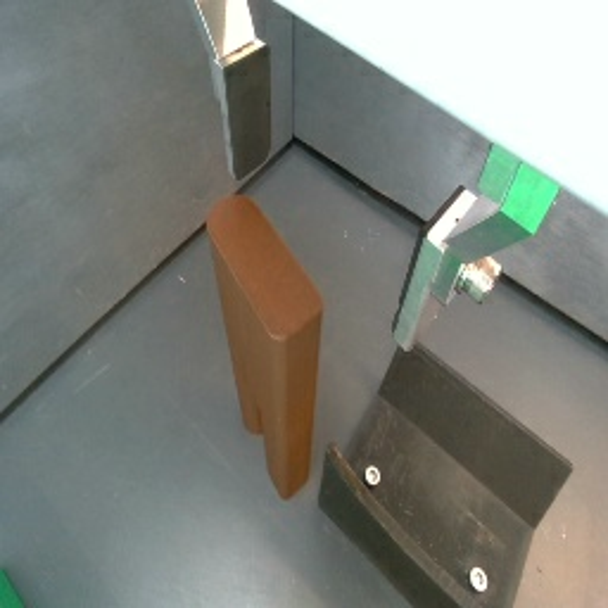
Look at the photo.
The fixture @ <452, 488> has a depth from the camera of 25.1 cm.
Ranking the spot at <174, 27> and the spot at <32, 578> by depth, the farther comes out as the spot at <174, 27>.
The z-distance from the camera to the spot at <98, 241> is 30.8 cm.
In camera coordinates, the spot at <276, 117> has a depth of 41.1 cm.
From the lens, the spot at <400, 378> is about 27.3 cm away.
